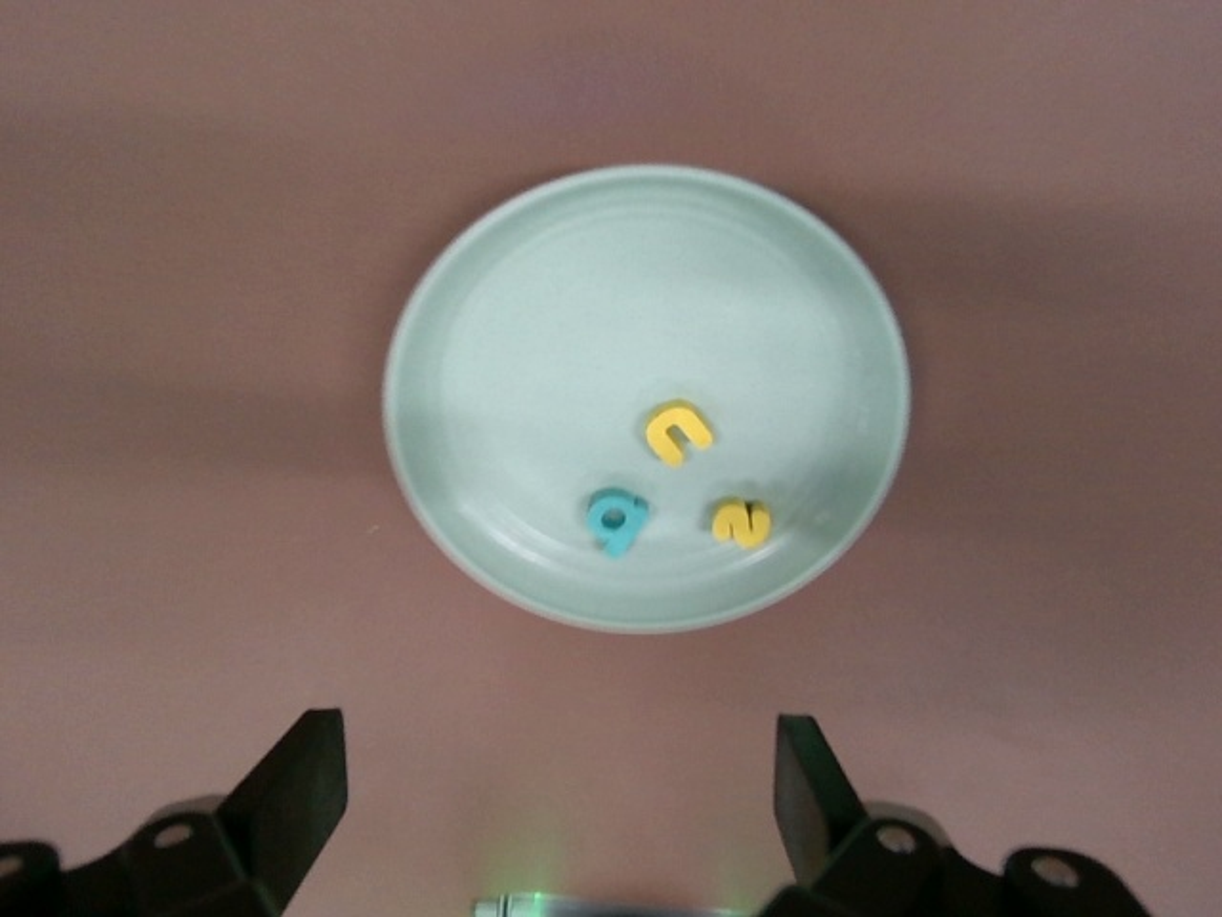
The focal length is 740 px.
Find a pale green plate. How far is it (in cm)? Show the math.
Location: (613, 295)
Edge pixels: (384, 399), (907, 399)
Apparent size = 907 - 384 = 523 px
Actual size ≈ 19.4 cm
Distance = focal length * actual size / apparent size = 740 * 19.4 / 523 = 27.4 cm
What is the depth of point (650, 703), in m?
0.399
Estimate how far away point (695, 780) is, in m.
0.432
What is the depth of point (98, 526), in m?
0.345
